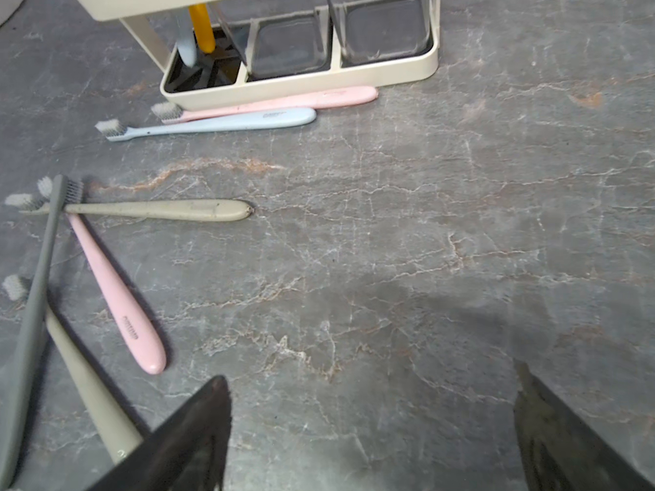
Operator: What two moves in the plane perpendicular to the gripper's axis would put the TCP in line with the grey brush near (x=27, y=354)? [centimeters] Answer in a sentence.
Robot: The sideways and vertical offset from the gripper's axis to the grey brush near (x=27, y=354) is 20.9 cm to the left and 7.4 cm down.
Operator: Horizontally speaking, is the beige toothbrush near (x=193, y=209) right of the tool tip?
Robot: No
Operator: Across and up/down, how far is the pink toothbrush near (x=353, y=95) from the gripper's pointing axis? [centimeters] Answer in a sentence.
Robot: The sideways and vertical offset from the gripper's axis to the pink toothbrush near (x=353, y=95) is 1.5 cm to the left and 4.9 cm up.
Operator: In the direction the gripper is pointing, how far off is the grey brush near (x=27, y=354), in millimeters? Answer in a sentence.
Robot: In the gripper's forward direction, the gap from the tips to the grey brush near (x=27, y=354) measures 77 mm.
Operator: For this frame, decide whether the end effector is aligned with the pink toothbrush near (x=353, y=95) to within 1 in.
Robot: No
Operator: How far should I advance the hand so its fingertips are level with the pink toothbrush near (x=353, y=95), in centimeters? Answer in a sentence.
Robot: The axial distance from the jaws to the pink toothbrush near (x=353, y=95) is 20.0 cm.
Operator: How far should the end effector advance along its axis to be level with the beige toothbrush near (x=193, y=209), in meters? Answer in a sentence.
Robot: In the gripper's forward direction, the gap from the tips to the beige toothbrush near (x=193, y=209) measures 0.142 m.
